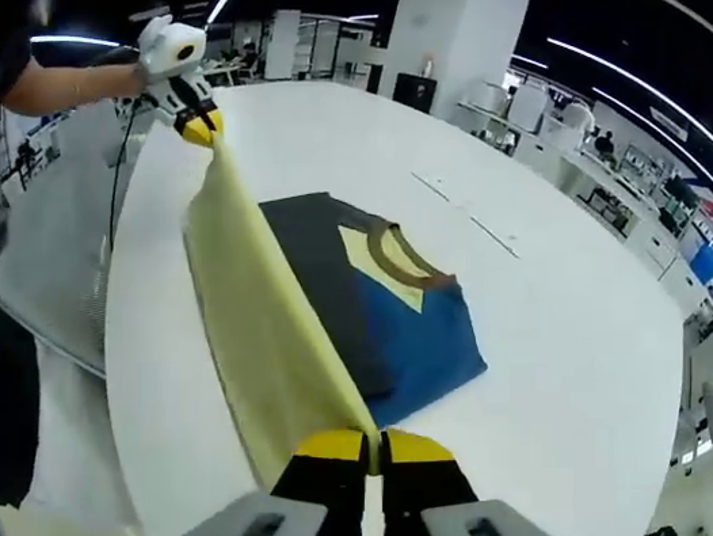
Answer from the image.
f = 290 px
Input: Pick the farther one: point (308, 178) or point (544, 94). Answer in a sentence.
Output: My answer is point (544, 94).
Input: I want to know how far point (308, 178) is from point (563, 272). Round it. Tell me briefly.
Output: ~48 centimeters
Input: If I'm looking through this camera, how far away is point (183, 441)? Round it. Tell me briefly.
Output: 16 centimeters or so.
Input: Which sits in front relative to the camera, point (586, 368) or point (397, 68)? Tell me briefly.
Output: Point (586, 368), by the look of it.
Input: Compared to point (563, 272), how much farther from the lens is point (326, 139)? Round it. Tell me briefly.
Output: Something like 26 centimeters.
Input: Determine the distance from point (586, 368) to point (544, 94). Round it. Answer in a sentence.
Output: It's about 238 centimeters.
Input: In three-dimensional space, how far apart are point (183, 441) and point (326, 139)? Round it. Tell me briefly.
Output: Close to 69 centimeters.
